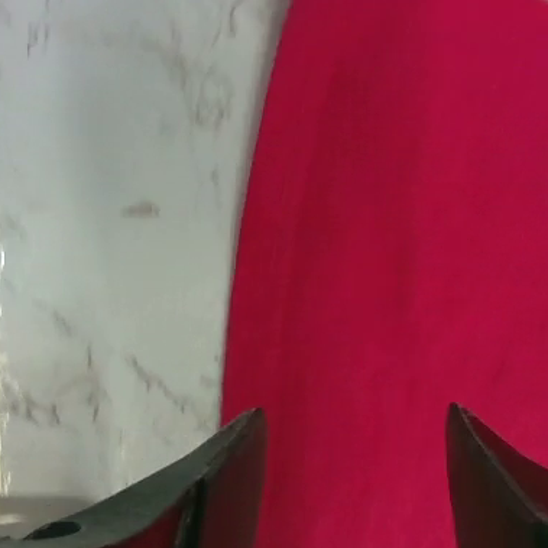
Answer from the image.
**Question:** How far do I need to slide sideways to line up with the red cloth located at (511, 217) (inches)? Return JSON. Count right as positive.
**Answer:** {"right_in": 2.7}

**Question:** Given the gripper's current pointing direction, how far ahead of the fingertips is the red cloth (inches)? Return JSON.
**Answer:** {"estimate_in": 4.9}

